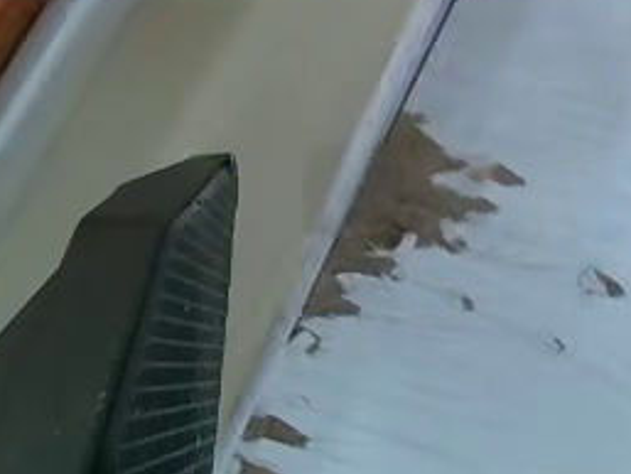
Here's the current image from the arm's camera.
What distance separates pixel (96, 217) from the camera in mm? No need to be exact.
82
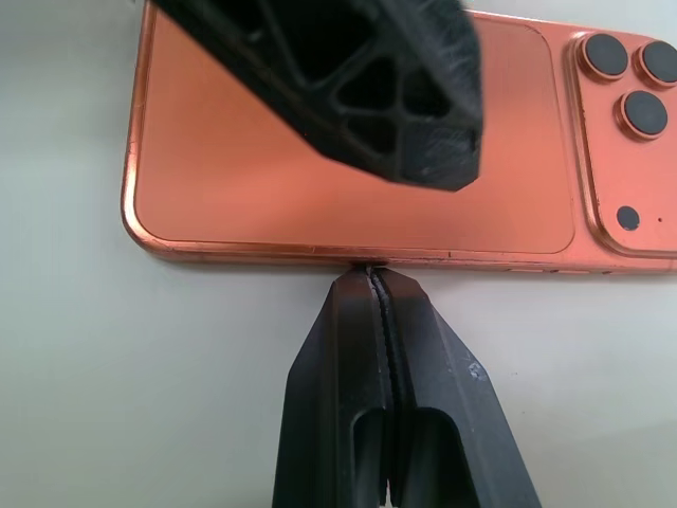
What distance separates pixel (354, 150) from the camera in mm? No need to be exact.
64
